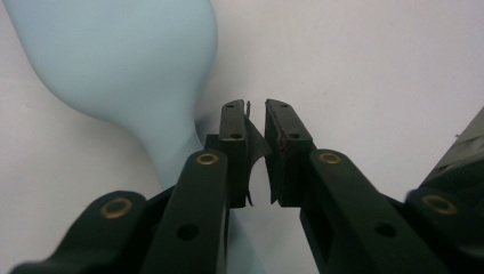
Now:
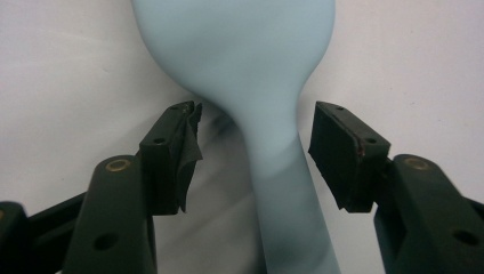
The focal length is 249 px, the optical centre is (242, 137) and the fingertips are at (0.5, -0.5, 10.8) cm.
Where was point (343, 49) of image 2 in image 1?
[252, 53]
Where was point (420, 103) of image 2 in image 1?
[332, 92]
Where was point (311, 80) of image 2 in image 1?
[218, 87]
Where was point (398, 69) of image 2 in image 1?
[307, 63]
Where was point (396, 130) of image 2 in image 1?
[312, 122]
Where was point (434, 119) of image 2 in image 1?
[347, 105]
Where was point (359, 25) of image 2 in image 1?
[264, 28]
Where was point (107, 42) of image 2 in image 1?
[26, 80]
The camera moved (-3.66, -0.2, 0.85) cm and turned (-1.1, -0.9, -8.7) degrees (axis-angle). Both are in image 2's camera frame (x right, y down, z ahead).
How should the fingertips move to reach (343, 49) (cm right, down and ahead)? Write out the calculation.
Match in image 1: (252, 53)
Lens distortion: small
Corrected for the turn = (252, 53) rotated by (1.1, 0.9, 8.7) degrees = (269, 50)
Shift in x = 269 − 343 = -74 px
Pixels from centre = 269 − 242 = 27 px
Depth = (focal length × move right − pixels from centre × move ahead) ÷ shift = (249 × (-3.66) − 27 × 0.85) ÷ (-74) = (-911.34 − 22.95) ÷ (-74) = -934.29 ÷ (-74) = 12.6 cm
Right of the camera = (x − centre x) × depth ÷ focal length = (343 − 242) × 12.6 ÷ 249 = 5.1 cm
Down from the camera = (y − centre y) × depth ÷ focal length = (49 − 137) × 12.6 ÷ 249 = -4.5 cm
Offset = (right, down, depth) − fingertips = (5.1, -4.5, 12.6) − (0.5, -0.5, 10.8) = (4.6, -4.0, 1.8) cm
Would closing now pinch that exact spot? no
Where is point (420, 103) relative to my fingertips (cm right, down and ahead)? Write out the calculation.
Match in image 1: (332, 92)
Lens distortion: small
Corrected for the turn = (332, 92) rotated by (1.1, 0.9, 8.7) degrees = (343, 101)
Shift in x = 343 − 420 = -77 px
Pixels from centre = 343 − 242 = 101 px
Depth = (focal length × move right − pixels from centre × move ahead) ÷ shift = (249 × (-3.66) − 101 × 0.85) ÷ (-77) = (-911.34 − 85.85) ÷ (-77) = -997.19 ÷ (-77) = 13.0 cm
Right of the camera ≈ 9.5 cm
Down from the camera ≈ -1.8 cm
Offset = (right, down, depth) − fingertips = (9.5, -1.8, 13.0) − (0.5, -0.5, 10.8) = (9.0, -1.3, 2.2) cm
Would closing now pinch that exact spot? no
